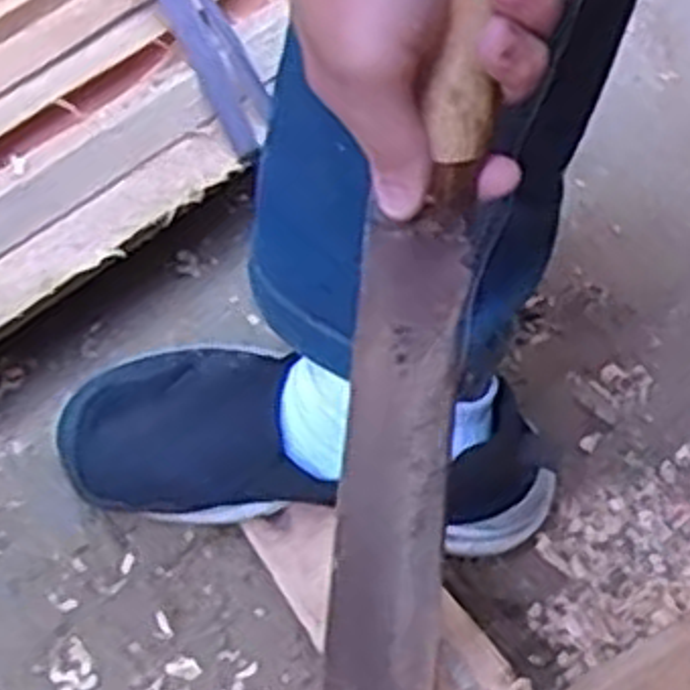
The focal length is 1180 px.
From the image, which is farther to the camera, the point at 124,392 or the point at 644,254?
the point at 644,254

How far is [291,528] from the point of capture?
0.629 meters

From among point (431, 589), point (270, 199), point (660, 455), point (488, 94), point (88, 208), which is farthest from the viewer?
point (660, 455)

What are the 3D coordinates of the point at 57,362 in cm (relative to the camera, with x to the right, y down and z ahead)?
(-16.8, 0.9, 71.2)

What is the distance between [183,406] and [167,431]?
15 millimetres

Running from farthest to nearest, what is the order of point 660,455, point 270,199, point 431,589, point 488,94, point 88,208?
point 660,455, point 88,208, point 270,199, point 431,589, point 488,94

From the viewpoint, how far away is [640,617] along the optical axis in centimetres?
64.3

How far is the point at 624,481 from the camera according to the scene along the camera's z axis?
681 mm

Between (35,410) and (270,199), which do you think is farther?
(35,410)

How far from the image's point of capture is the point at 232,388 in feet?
2.057

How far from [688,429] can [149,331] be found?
0.329 m

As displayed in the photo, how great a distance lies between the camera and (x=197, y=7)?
2.051 feet

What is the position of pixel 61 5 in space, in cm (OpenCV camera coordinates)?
(-13.9, -16.8, 58.9)

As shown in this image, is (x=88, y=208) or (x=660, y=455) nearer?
(x=88, y=208)

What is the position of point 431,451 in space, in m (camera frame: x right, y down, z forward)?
(0.030, 0.037, 0.415)

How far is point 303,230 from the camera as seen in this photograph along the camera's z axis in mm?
537

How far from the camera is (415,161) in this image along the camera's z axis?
0.343 metres

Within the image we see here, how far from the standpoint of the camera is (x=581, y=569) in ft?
2.175

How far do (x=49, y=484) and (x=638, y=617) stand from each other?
13.14 inches

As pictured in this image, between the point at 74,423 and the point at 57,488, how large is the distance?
50mm

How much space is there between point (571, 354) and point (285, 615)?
228 mm

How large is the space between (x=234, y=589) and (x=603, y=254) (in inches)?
11.84

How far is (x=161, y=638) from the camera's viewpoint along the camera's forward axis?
0.643 metres
